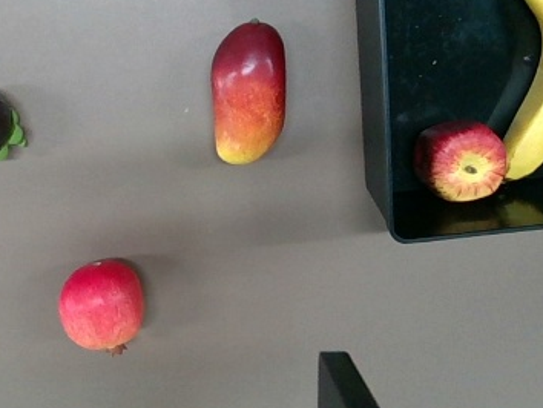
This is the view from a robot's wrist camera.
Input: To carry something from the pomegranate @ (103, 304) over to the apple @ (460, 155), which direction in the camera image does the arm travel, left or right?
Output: right
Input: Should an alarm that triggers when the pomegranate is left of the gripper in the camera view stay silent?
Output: no
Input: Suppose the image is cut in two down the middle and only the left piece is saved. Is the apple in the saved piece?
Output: no
